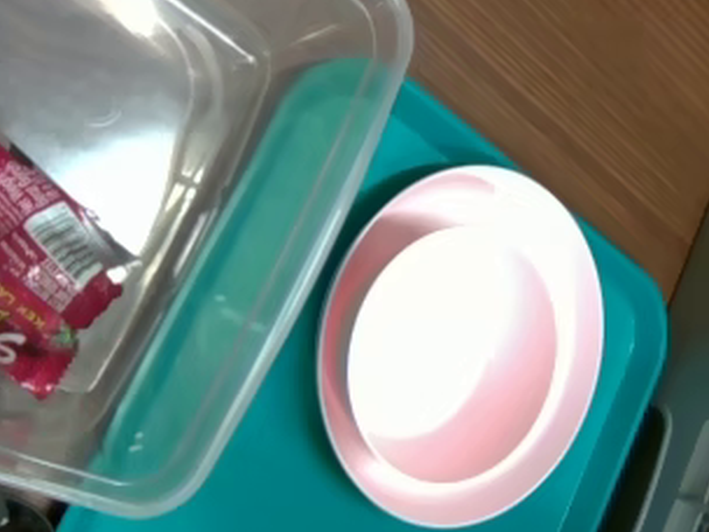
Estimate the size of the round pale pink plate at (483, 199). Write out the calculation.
True size ≈ 18.3 cm
Opposite edges: (460, 169), (460, 526)
Size in pixels = 526 - 169 = 357 px
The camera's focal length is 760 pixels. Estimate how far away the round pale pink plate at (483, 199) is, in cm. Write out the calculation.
Distance from the camera = focal length × true size / size in pixels = 760 × 18.3 / 357 = 39.0 cm
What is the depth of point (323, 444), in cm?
36.7
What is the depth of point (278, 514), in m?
0.357
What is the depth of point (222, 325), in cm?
27.3
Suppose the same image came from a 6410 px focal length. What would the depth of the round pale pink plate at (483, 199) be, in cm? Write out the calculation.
Distance from the camera = focal length × true size / size in pixels = 6410 × 18.3 / 357 = 328.6 cm
